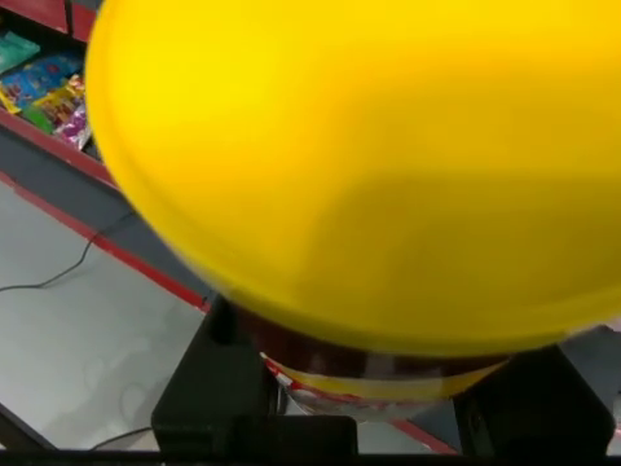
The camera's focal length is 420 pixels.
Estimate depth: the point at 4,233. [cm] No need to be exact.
About 147 cm
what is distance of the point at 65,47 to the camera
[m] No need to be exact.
About 1.24 m
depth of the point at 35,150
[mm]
About 1530 mm
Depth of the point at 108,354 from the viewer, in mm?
About 1248 mm
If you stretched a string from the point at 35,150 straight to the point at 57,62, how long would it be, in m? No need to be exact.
About 0.49 m
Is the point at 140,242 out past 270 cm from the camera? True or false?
False
